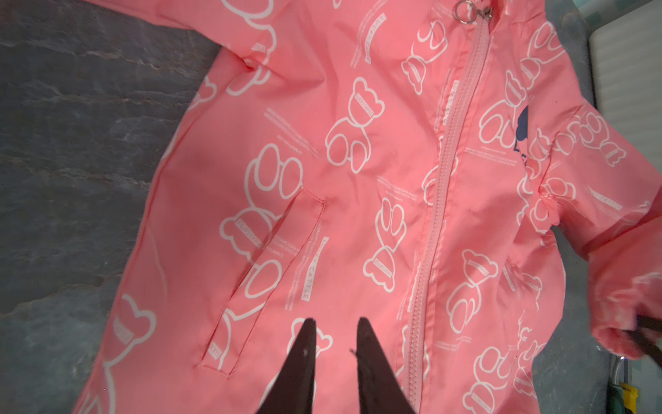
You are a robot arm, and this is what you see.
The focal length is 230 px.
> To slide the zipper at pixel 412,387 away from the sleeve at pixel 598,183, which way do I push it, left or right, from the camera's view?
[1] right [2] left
[2]
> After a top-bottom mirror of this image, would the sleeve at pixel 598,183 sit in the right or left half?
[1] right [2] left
[1]
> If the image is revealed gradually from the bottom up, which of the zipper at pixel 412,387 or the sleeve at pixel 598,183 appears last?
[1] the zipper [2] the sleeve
[2]
